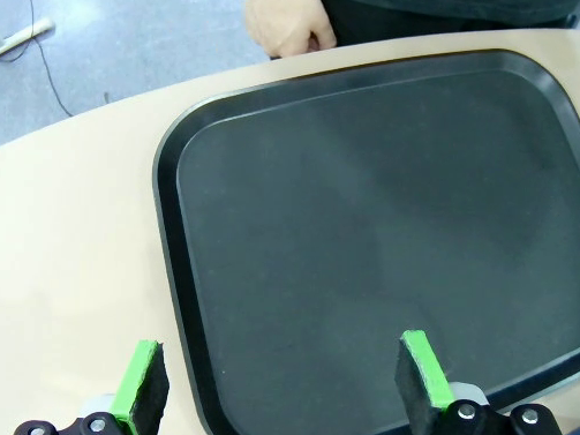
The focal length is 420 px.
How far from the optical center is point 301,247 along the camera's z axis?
273 mm

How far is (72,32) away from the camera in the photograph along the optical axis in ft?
4.503

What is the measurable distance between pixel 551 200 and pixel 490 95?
0.320 ft

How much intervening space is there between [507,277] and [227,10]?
1400mm

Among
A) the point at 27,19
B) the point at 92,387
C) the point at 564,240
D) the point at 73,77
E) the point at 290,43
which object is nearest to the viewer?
the point at 92,387

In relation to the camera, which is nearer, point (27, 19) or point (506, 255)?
point (506, 255)

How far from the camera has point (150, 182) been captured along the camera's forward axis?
0.290 meters

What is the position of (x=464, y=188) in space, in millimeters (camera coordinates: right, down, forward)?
(126, -21, 284)

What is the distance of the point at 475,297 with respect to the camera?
264 mm

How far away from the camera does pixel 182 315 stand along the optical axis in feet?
0.820

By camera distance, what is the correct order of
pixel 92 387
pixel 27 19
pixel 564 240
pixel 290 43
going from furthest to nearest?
pixel 27 19, pixel 290 43, pixel 564 240, pixel 92 387

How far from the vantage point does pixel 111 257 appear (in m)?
0.276

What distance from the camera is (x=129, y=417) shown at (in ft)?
0.320

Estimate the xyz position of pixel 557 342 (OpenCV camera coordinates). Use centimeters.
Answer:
(19.7, 9.0, 25.3)

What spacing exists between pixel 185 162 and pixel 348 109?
12.5cm

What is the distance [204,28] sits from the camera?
1347mm

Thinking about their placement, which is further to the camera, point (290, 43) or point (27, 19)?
point (27, 19)

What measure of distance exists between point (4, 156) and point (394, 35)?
0.392 meters

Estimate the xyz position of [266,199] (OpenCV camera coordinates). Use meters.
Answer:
(-0.016, -0.013, 0.282)

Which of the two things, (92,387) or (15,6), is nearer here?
(92,387)

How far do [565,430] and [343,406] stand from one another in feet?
0.594

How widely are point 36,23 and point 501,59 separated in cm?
173.9

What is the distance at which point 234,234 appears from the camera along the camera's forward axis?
27.6 cm
